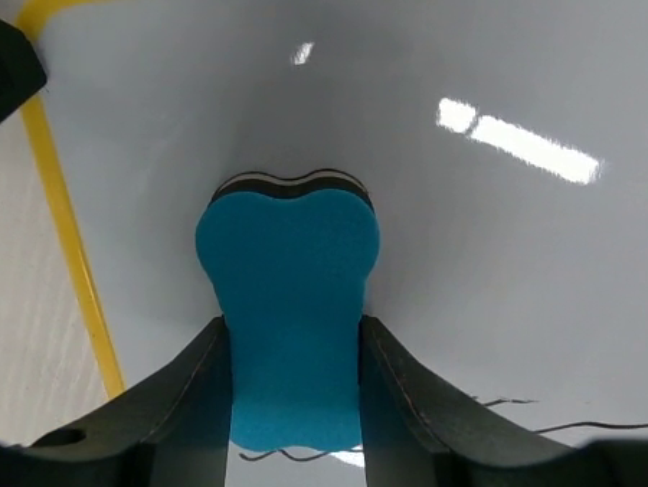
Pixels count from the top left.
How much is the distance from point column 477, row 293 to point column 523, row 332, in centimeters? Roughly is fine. 2 centimeters.
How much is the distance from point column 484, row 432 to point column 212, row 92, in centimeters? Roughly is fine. 10 centimeters.
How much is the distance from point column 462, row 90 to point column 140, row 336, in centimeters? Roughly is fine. 11 centimeters.
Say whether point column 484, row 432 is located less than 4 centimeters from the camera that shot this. No.
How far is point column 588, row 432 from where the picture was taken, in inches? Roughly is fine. 6 inches.
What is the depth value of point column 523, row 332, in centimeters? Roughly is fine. 15 centimeters.
